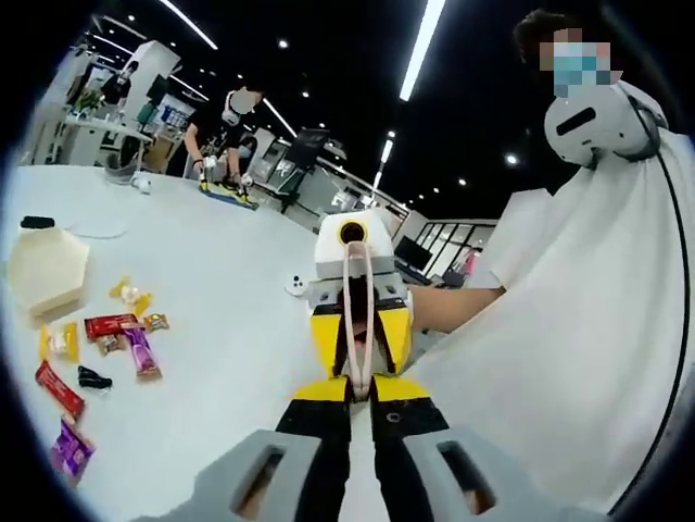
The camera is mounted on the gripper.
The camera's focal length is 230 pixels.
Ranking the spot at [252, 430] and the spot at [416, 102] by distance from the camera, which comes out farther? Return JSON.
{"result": "spot at [416, 102]"}

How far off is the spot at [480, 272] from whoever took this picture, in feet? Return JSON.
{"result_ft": 7.8}

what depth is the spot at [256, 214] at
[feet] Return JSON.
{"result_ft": 4.1}

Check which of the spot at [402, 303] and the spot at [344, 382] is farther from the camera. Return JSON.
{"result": "spot at [402, 303]"}

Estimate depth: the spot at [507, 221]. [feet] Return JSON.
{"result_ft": 8.0}

